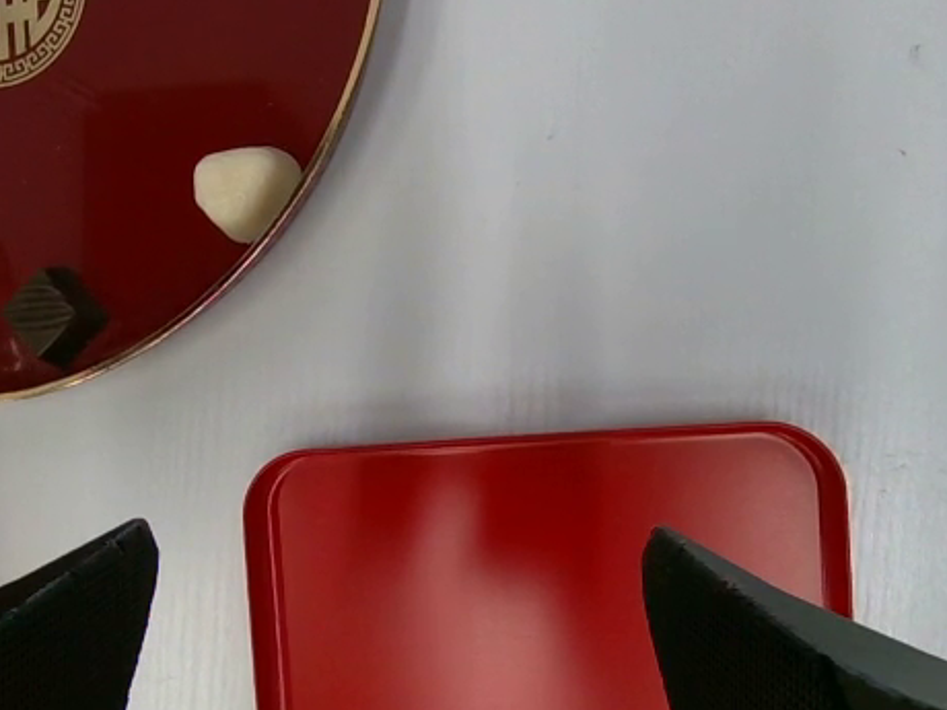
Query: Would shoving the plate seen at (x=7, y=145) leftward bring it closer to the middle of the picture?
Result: No
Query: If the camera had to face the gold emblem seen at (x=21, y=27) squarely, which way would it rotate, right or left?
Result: Left
